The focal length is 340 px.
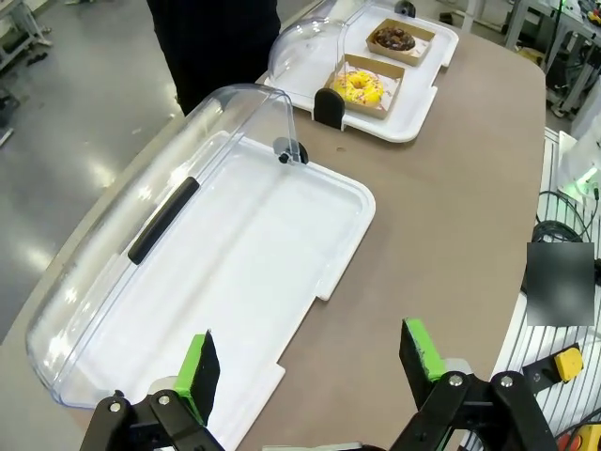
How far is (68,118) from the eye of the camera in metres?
2.08

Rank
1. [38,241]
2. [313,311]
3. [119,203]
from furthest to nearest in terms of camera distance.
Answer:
1. [38,241]
2. [313,311]
3. [119,203]

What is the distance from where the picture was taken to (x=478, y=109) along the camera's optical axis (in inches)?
23.54

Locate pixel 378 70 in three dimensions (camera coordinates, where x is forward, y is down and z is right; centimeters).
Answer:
(63.2, -32.4, 16.3)

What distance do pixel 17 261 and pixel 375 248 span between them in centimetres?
211.9

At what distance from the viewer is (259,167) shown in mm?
543

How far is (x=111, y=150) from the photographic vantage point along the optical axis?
1857mm

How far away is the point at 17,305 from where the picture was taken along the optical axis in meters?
1.41

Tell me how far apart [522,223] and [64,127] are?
108.16 inches

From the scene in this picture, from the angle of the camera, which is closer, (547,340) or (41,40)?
(547,340)

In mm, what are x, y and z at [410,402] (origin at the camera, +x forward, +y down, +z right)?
(379, 221, 143)

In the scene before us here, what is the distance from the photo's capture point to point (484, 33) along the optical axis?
7.184ft

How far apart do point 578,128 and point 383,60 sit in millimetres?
1824

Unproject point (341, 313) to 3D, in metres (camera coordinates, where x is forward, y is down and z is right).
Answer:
(0.438, 0.111, 0.056)

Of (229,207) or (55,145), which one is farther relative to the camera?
(55,145)

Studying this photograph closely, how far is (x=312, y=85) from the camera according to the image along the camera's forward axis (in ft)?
2.04

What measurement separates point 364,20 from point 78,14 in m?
4.46

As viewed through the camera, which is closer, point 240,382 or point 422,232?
point 240,382

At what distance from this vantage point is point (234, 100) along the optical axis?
1.210ft

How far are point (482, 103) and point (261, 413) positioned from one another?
0.69m

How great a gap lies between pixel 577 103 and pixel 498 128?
1.98 m

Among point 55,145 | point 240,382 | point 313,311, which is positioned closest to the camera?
point 240,382

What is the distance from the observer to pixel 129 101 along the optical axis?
2069mm
